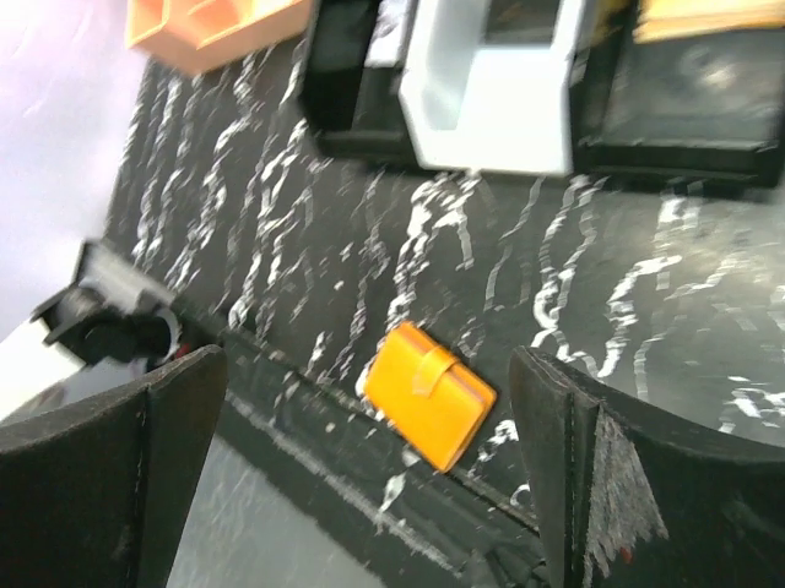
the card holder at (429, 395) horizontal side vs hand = right
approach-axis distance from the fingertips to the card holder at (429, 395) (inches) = 4
